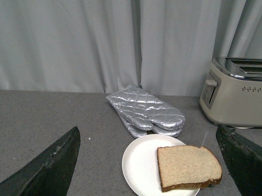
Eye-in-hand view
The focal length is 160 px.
Getting the TCP in line with the bread located at (188,166) takes 12 centimetres right and 25 centimetres down.
Along where the gripper points, the separation between its tips and the bread located at (188,166) is 17 centimetres.
